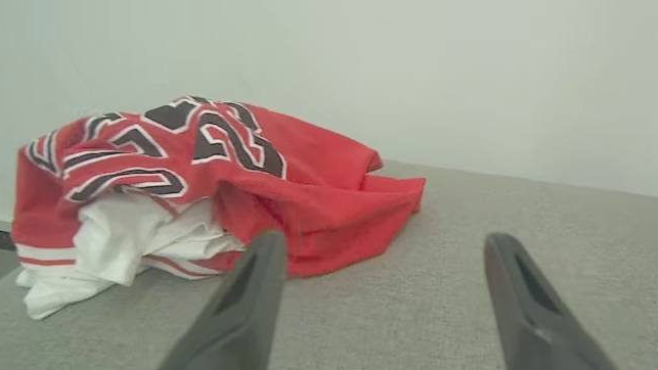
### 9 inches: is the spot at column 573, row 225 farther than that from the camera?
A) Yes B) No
A

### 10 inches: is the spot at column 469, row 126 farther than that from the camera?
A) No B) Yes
B

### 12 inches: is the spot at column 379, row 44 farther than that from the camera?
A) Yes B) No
A

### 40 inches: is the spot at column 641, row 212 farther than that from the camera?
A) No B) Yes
A

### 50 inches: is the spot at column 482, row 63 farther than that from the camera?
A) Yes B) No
B

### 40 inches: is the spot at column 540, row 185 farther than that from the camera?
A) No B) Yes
A

